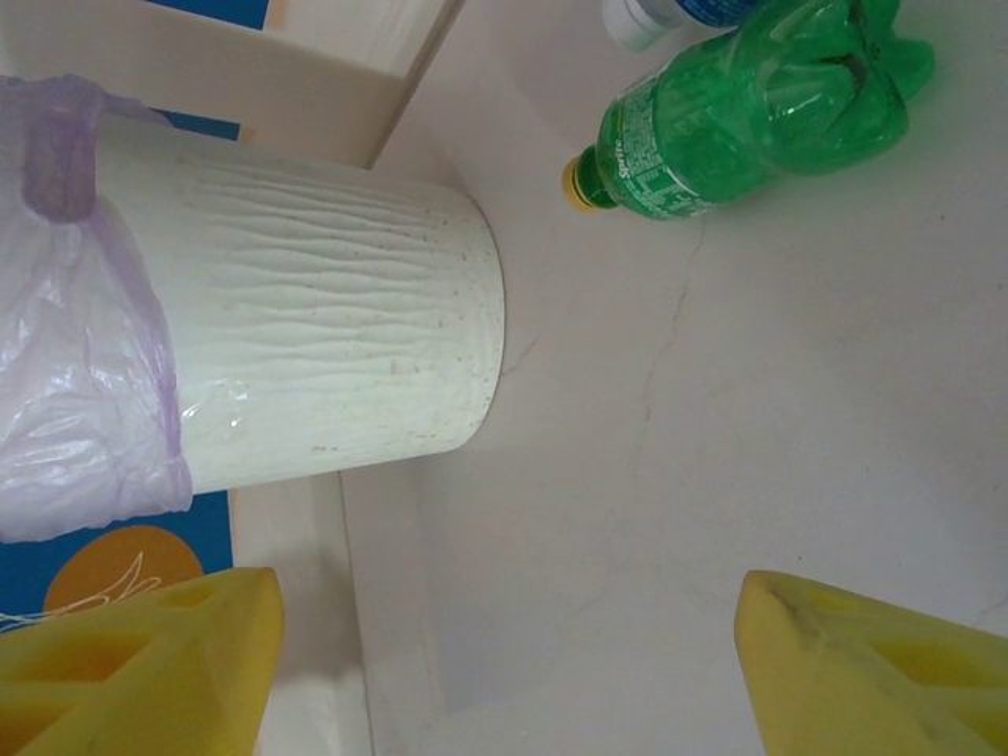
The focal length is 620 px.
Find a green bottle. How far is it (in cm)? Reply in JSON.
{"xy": [799, 93], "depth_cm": 18.6}
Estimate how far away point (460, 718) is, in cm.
52.0
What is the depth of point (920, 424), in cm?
21.1
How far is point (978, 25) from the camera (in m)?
0.194
